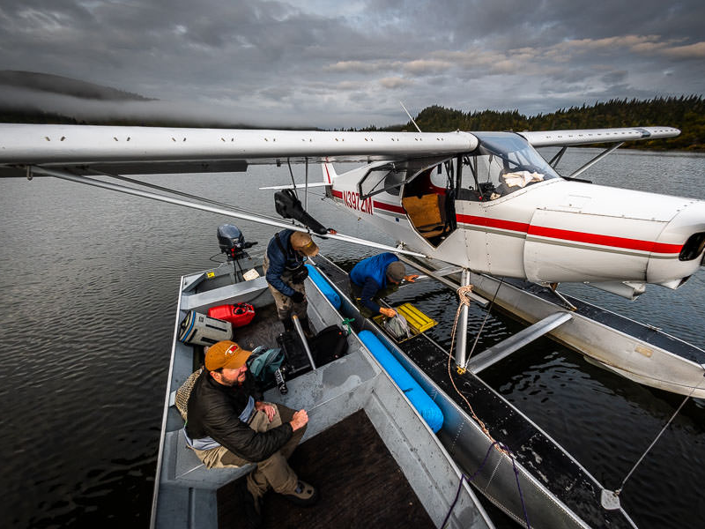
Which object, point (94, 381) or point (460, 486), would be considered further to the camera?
point (94, 381)

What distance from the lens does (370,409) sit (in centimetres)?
329

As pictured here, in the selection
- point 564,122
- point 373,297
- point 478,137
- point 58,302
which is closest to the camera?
point 478,137

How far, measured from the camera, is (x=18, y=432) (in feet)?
14.3

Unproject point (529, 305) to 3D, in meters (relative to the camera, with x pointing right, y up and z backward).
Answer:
(3.67, -0.84, -5.69)

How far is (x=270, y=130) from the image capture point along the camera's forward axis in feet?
11.3

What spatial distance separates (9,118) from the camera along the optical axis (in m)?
28.0

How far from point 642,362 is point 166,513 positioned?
6389 mm

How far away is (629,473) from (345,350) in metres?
3.63

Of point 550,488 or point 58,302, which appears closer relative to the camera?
point 550,488

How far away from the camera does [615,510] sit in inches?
92.4

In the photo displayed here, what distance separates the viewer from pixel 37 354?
5819 mm

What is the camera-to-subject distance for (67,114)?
124 feet

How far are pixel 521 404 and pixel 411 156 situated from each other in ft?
13.8

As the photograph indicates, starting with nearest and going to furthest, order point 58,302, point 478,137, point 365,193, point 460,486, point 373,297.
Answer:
point 460,486, point 478,137, point 373,297, point 365,193, point 58,302

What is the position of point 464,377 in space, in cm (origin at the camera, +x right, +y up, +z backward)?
(152, -151, -373)

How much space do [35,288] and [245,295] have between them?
7.28m

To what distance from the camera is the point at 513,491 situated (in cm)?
279

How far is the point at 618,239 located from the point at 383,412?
3083 mm

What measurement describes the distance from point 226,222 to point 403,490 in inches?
620

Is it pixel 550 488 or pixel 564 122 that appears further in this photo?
pixel 564 122

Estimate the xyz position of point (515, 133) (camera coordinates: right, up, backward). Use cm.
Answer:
(255, 204, -430)

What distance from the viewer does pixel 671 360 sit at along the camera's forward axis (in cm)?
395
